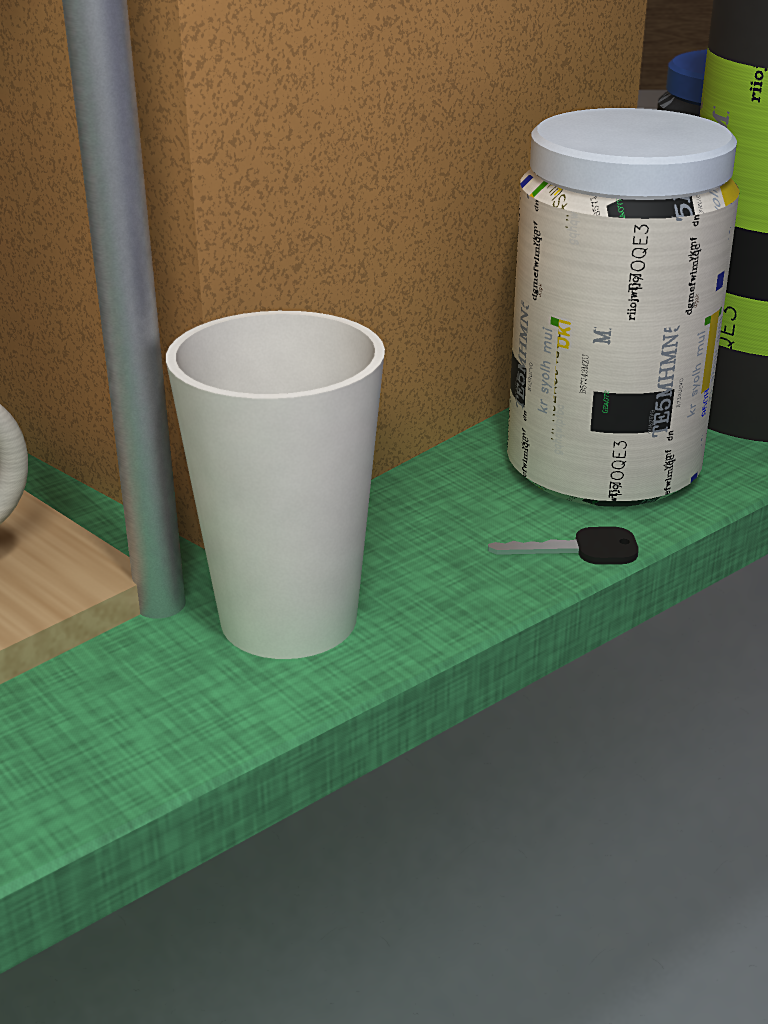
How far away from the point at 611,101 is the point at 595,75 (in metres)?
0.019

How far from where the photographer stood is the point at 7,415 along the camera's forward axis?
432 millimetres

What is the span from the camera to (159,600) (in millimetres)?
453

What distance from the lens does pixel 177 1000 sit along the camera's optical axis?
3.513 ft

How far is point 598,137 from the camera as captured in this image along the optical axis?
1.554ft

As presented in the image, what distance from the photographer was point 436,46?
0.481 m

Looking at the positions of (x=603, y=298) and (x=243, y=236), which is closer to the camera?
(x=243, y=236)

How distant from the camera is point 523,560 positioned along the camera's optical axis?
488 millimetres

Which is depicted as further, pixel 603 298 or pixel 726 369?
pixel 726 369

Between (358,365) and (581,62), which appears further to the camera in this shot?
(581,62)

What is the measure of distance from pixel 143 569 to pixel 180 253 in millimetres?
107

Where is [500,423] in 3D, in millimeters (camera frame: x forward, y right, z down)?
(587, 52, -40)

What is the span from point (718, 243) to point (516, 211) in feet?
0.350

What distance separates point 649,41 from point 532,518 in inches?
142.05

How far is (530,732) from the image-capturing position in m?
1.359

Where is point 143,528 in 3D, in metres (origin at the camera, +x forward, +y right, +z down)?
(0.438, -0.080, 0.006)

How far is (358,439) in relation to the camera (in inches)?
15.77
